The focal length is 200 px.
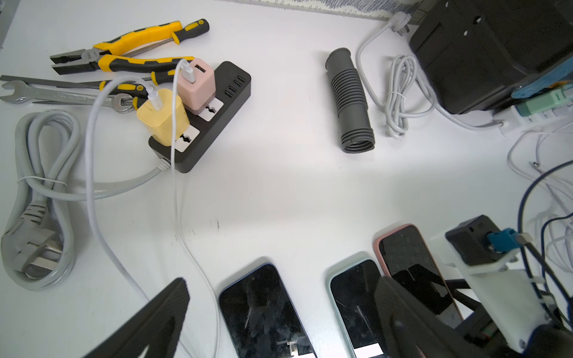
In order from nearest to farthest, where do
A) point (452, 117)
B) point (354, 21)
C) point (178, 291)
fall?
point (178, 291), point (452, 117), point (354, 21)

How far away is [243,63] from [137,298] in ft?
1.093

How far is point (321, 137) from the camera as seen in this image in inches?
12.49

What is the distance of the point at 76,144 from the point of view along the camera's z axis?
233 millimetres

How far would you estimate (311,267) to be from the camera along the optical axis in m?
0.253

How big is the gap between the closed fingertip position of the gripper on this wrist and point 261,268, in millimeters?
149

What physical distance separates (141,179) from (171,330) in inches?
8.09

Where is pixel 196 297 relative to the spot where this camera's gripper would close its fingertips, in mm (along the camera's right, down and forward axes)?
(-95, 76, 125)

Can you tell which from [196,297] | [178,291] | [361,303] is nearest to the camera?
[178,291]

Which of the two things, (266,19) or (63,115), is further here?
(266,19)

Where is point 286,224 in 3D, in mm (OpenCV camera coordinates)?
(5, 61, 264)

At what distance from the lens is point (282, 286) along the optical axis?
23.2 centimetres

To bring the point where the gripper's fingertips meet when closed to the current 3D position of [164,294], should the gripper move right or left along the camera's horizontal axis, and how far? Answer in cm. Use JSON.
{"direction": "left", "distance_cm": 4.8}

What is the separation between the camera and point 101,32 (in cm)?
30.5

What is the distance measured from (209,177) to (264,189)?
0.244 feet

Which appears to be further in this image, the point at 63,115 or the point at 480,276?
the point at 63,115

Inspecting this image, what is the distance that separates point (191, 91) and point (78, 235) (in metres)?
0.192

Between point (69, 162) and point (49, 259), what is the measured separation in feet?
0.321

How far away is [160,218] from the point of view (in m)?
0.239

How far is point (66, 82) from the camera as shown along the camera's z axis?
0.871 feet

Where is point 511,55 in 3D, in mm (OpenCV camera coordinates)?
(329, -160, 288)

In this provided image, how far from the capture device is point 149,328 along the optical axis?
0.070 m

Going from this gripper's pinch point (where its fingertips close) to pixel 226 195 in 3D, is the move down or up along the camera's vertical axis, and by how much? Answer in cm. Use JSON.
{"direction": "up", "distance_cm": 2.5}

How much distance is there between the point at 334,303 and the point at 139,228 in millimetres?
242

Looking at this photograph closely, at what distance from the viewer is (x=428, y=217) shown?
0.305 metres

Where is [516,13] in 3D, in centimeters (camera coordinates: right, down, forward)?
(32.2, -20.7, 27.6)

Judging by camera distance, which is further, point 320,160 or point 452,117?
point 452,117
